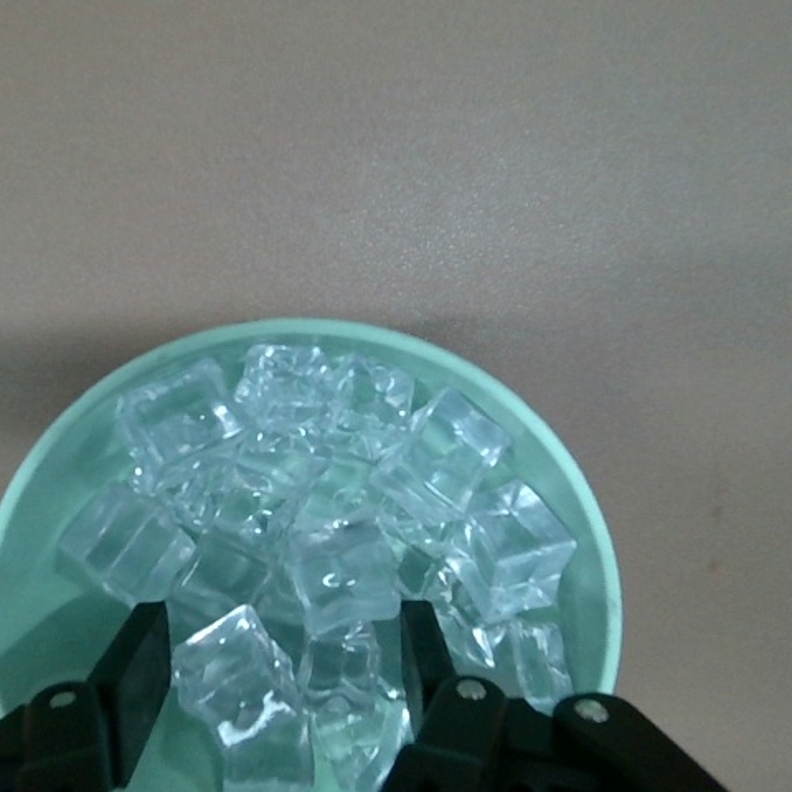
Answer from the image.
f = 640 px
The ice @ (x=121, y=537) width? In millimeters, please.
roughly 28 millimeters
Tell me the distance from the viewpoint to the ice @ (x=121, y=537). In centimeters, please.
roughly 15.8 centimeters
